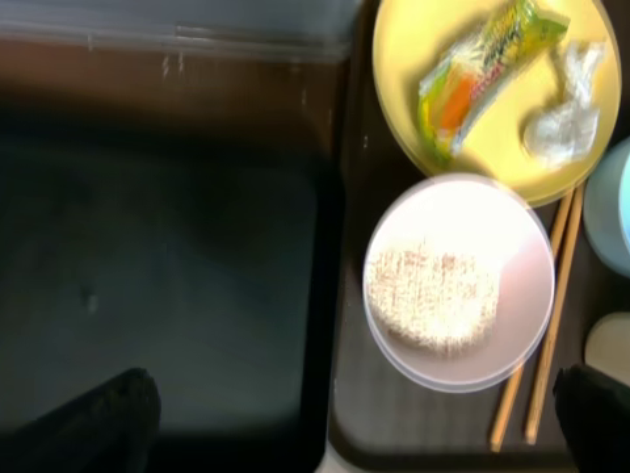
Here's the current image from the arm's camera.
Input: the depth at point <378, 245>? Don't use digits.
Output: twenty-six centimetres
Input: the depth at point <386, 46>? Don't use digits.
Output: twenty-seven centimetres
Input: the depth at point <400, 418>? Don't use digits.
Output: twenty-seven centimetres
